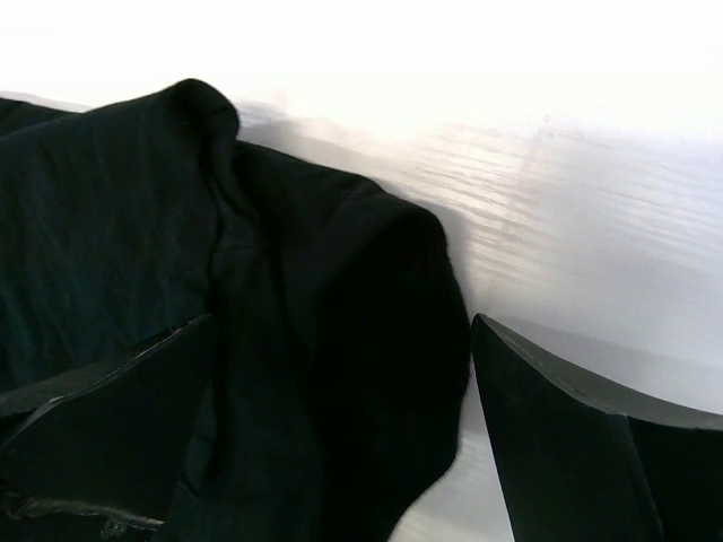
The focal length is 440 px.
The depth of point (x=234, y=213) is 134 mm.
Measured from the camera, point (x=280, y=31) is 168 mm away.
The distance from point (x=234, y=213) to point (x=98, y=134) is 66 mm.
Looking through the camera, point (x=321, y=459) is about 136 mm away.
